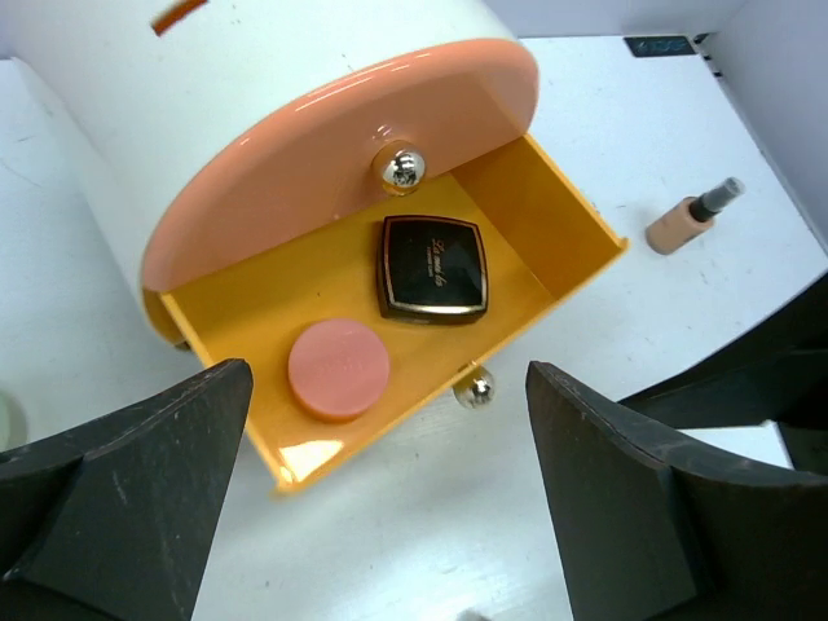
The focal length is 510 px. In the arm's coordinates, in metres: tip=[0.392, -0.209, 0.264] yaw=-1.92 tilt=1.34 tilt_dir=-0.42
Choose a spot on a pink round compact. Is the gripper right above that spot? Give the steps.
Pink round compact: pixel (339, 369)
Spot straight below the gripper: (327, 454)
Offset right in the picture ≈ 0.001 m
Offset up in the picture ≈ 0.043 m
Picture right, in the arm's axes = (cos(yaw), sin(yaw)) = (cos(-1.92), sin(-1.92)) = (-0.342, -0.940)
Picture up, in the arm's axes = (-sin(yaw), cos(yaw)) = (0.940, -0.342)
Move = offset right × picture right + offset up × picture up = 0.001 × (-0.342, -0.940) + 0.043 × (0.940, -0.342) = (0.040, -0.016) m
Goal = tip + move = (0.392, -0.209) + (0.040, -0.016) = (0.432, -0.225) m
Length of the move = √(0.040² + (-0.016)²) = 0.043 m
Lined up (within 0.02 m)? 0.043 ≥ 0.02, so no
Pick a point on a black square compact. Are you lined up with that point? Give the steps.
Black square compact: pixel (432, 267)
Spot straight below the gripper: (327, 454)
Offset right in the picture ≈ 0.053 m
Offset up in the picture ≈ 0.110 m
Picture right, in the arm's axes = (cos(yaw), sin(yaw)) = (cos(-1.92), sin(-1.92)) = (-0.342, -0.940)
Picture up, in the arm's axes = (-sin(yaw), cos(yaw)) = (0.940, -0.342)
Move = offset right × picture right + offset up × picture up = 0.053 × (-0.342, -0.940) + 0.110 × (0.940, -0.342) = (0.085, -0.087) m
Goal = tip + move = (0.392, -0.209) + (0.085, -0.087) = (0.477, -0.296) m
Length of the move = √(0.085² + (-0.087)²) = 0.122 m
Lined up (within 0.02 m)? 0.122 ≥ 0.02, so no
